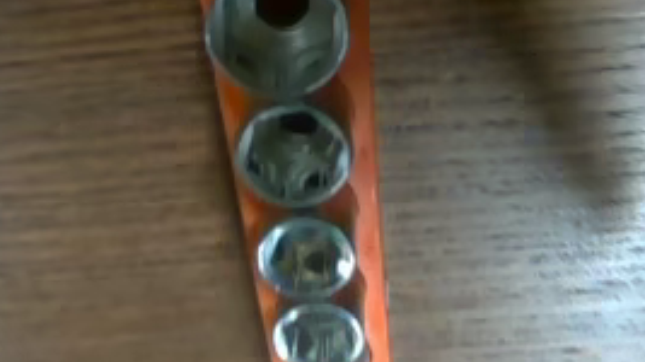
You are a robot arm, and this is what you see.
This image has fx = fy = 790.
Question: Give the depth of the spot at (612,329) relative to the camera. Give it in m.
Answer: 0.121 metres

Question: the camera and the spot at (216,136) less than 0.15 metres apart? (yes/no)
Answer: yes

